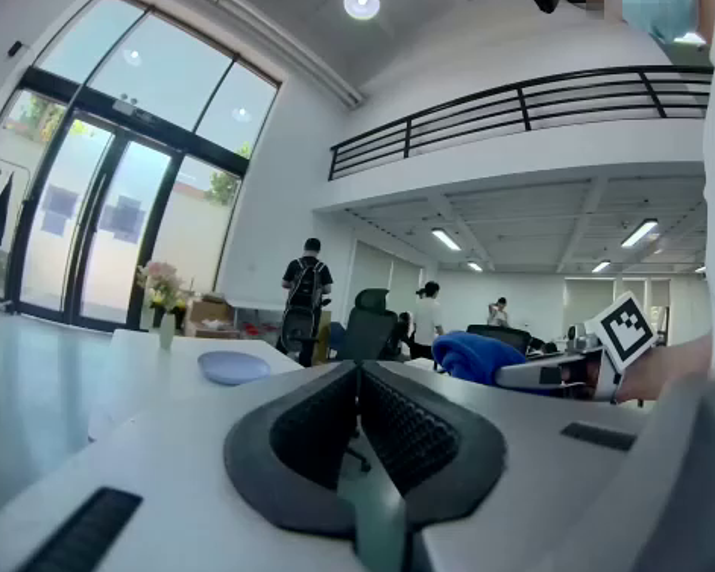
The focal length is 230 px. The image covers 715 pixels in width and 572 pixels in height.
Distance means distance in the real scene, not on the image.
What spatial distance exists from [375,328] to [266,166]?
9.643ft

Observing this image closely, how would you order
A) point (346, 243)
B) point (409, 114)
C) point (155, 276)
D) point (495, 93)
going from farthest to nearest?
point (346, 243) → point (409, 114) → point (495, 93) → point (155, 276)

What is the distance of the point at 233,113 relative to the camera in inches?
104.43

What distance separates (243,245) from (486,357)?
10.531 feet

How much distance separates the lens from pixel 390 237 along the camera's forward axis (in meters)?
5.316

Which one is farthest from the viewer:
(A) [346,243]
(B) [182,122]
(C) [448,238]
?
(A) [346,243]

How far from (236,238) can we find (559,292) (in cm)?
725.4

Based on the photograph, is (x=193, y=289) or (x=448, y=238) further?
(x=448, y=238)

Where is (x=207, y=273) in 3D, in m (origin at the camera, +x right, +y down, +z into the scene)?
(-2.047, -0.114, 2.806)

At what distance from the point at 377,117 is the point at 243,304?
3.633 meters

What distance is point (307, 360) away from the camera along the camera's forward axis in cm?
166.4

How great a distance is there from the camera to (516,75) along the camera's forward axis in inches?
69.49

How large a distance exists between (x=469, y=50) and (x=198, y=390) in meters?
4.609

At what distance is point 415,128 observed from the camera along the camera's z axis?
2713mm

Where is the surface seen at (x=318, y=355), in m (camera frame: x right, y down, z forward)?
(-0.670, 1.209, 3.900)

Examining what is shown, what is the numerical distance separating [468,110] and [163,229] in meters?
4.202

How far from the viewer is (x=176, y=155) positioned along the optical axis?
87.74 inches

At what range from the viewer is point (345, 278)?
172.19 inches

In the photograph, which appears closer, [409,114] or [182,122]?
[182,122]

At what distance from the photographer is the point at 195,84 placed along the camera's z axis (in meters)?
2.097

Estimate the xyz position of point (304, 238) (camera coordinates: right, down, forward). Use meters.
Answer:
(-0.868, -0.755, 3.608)

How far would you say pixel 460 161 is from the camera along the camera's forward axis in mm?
2069
